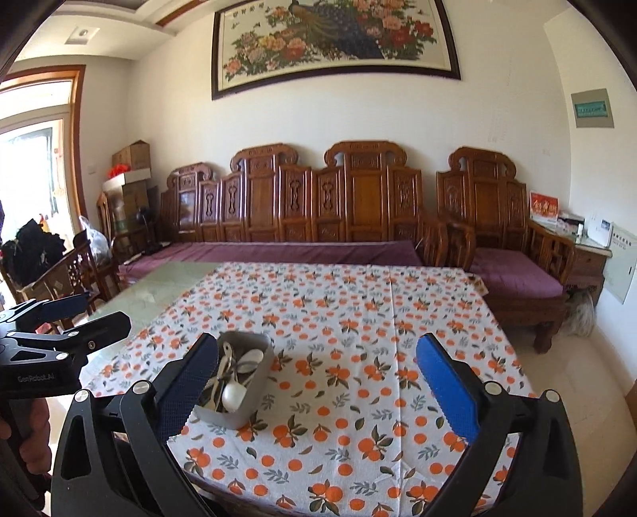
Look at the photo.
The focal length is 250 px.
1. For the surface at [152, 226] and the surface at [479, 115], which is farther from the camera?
the surface at [152, 226]
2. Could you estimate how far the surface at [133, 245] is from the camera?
1.58 metres
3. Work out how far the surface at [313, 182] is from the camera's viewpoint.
1.53 metres
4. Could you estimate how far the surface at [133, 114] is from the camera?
1.63 metres
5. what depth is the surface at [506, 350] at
0.43 metres
